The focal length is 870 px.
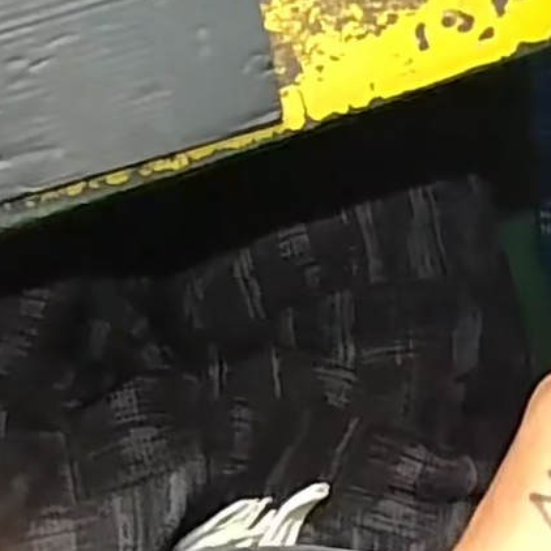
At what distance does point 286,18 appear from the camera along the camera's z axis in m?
0.227

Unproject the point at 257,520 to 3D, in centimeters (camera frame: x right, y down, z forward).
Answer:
(-0.8, 10.0, 36.0)

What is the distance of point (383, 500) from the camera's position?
385 mm

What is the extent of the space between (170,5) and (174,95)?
0.023m

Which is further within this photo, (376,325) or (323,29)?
(376,325)

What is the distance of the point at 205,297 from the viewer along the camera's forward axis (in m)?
0.436

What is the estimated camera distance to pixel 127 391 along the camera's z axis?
351 mm

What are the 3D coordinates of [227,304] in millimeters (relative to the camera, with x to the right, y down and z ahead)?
(-24, 14, 429)

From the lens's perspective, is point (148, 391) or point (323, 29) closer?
point (323, 29)

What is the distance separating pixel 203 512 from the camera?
1.174 ft

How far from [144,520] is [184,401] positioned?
0.160 feet

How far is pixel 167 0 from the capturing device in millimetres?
219

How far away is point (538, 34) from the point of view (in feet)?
0.769

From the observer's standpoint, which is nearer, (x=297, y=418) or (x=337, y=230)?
(x=297, y=418)

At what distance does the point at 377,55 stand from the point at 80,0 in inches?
3.08

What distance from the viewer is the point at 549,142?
0.919m

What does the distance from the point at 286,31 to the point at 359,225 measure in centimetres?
19.9

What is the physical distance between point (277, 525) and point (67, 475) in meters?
0.088

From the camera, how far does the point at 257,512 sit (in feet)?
1.186

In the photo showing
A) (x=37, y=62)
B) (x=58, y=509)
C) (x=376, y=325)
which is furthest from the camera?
(x=376, y=325)

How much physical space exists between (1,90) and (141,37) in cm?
3.8

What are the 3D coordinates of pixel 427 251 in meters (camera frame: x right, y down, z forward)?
(0.071, -0.012, 0.419)

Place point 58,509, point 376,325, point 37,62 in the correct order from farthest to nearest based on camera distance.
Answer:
point 376,325 > point 58,509 > point 37,62
